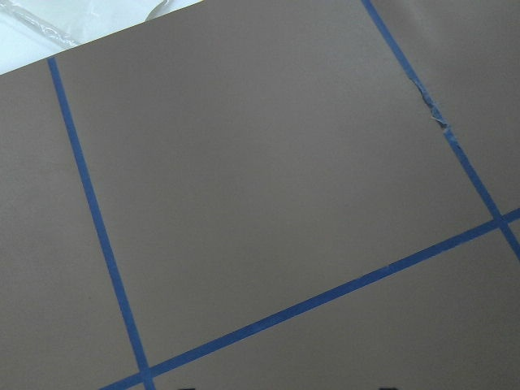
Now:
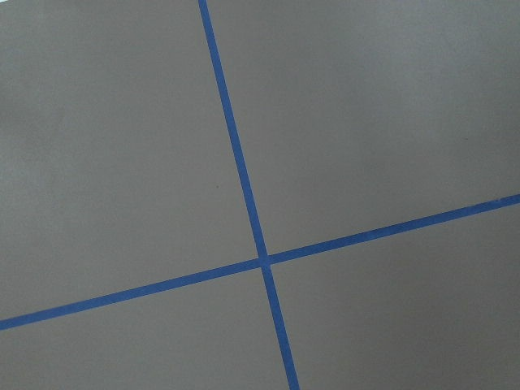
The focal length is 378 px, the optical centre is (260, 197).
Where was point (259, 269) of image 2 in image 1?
[141, 384]
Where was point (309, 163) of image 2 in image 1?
[185, 257]
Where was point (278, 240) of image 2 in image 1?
[159, 348]
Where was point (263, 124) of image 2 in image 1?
[134, 222]
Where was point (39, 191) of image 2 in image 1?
out of view
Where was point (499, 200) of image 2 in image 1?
[387, 266]
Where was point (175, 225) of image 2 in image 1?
[47, 349]
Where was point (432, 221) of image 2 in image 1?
[320, 301]
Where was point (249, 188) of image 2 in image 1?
[123, 294]
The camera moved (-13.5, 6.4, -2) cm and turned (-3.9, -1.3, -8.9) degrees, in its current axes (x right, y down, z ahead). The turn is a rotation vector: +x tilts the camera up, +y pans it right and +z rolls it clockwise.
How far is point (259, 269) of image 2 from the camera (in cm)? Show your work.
Same point in image 1: (141, 384)
Lens distortion: small
Without the rotation = (141, 384) rotated by (3.9, 1.3, 8.9) degrees = (129, 333)
Disparity in x = 129 - 259 = -130 px
Pixels from centre = 129 - 260 = -131 px
Depth = (focal length · move right - pixels from centre · move ahead) / disparity = (378 · (-13.5) - (-131) · (-2)) / (-130) = (-5103 - 262) / (-130) = -5365 / (-130) = 41.3 cm
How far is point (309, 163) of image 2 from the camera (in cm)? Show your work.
Same point in image 1: (185, 257)
Lens distortion: small
Without the rotation = (185, 257) rotated by (3.9, 1.3, 8.9) degrees = (188, 219)
Disparity in x = 188 - 309 = -121 px
Pixels from centre = 188 - 260 = -72 px
Depth = (focal length · move right - pixels from centre · move ahead) / disparity = (378 · (-13.5) - (-72) · (-2)) / (-121) = (-5103 - 144) / (-121) = -5247 / (-121) = 43.4 cm
